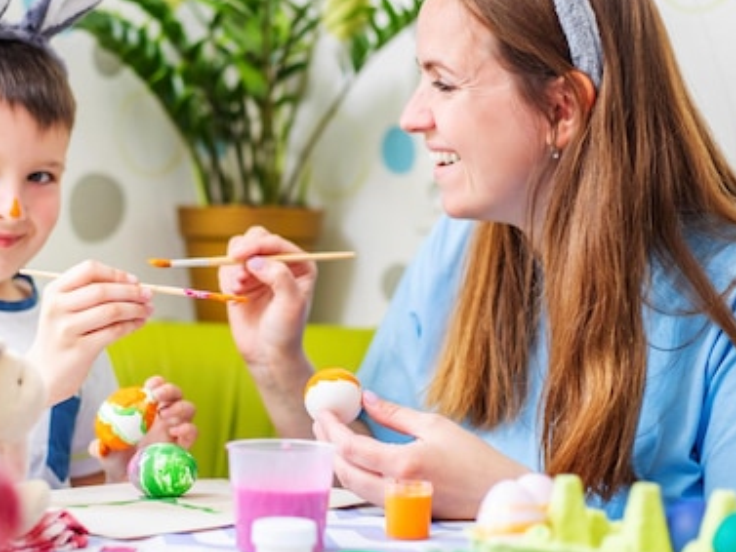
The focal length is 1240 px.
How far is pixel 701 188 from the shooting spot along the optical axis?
5.72ft

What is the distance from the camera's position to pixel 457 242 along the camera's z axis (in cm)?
207

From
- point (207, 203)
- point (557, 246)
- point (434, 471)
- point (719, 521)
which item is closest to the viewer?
point (719, 521)

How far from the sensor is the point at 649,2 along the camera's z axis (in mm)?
1777

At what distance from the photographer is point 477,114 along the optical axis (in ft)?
5.72

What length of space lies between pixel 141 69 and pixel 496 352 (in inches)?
43.9

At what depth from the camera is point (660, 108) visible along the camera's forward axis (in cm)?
175

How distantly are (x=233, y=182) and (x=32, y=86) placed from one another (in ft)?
3.44

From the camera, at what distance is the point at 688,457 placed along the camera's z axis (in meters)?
1.63

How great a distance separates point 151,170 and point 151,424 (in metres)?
1.19

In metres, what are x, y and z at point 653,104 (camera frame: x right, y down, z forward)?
(0.39, -0.24, 1.75)

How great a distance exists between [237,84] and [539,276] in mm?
1066

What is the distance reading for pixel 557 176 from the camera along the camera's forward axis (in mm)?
1752

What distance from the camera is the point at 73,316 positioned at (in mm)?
1559

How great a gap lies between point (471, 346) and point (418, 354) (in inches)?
7.4

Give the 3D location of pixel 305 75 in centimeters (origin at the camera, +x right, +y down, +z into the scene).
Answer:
(-15, -47, 289)

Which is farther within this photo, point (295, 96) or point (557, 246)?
point (295, 96)

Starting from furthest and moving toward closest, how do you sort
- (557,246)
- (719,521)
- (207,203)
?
(207,203) > (557,246) > (719,521)

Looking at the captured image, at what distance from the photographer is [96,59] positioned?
2.62 metres

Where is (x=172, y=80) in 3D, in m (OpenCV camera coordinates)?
(-0.42, -0.42, 2.64)

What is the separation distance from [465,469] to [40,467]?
688mm

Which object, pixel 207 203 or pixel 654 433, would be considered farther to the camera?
pixel 207 203
